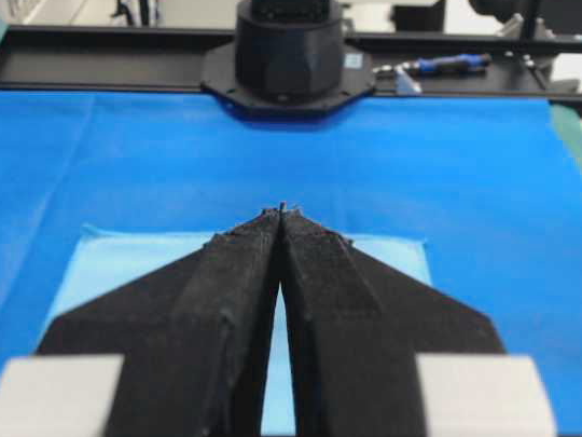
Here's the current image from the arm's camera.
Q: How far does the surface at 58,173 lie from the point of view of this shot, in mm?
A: about 654 mm
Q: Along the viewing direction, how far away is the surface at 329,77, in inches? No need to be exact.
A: about 30 in
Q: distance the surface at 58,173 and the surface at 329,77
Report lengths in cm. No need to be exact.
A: about 31 cm
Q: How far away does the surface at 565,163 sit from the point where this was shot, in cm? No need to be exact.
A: about 70 cm
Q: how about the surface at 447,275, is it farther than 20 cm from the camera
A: nope
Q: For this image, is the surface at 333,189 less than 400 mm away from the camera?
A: nope
